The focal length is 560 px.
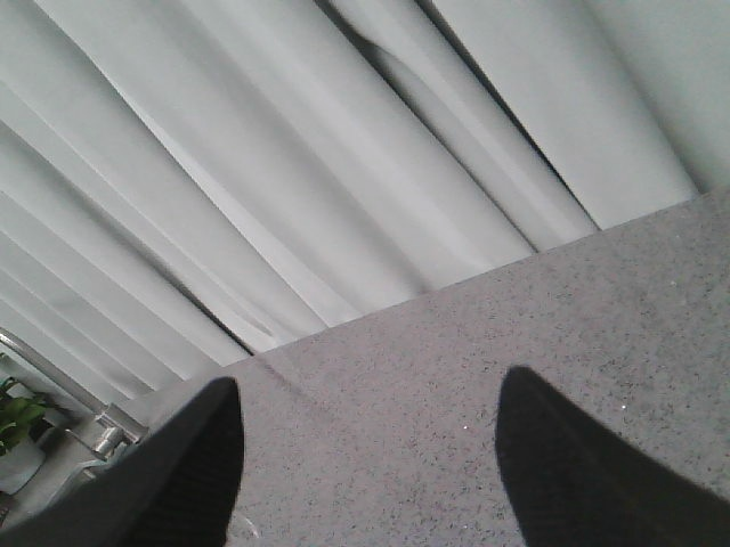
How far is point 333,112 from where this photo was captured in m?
0.612

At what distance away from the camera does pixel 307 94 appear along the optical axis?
2.024ft

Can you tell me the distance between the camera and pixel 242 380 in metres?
0.974

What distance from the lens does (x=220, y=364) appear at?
1.104m

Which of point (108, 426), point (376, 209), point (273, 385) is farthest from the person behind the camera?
point (108, 426)

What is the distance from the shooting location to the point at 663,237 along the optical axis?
0.508 meters

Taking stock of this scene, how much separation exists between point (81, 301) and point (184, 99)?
68.0 cm

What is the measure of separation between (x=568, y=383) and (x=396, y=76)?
0.340m

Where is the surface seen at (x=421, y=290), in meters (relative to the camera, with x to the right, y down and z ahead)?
(0.071, 0.039, 0.751)

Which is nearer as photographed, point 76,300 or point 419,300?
point 419,300

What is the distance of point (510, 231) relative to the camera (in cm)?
63.3

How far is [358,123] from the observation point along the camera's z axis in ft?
1.972

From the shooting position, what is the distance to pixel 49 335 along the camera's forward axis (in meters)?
1.333

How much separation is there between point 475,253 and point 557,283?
0.124 meters

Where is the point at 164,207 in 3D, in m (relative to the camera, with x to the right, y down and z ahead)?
(-0.293, -0.077, 0.806)

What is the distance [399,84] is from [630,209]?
0.858ft

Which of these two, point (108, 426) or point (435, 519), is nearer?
point (435, 519)

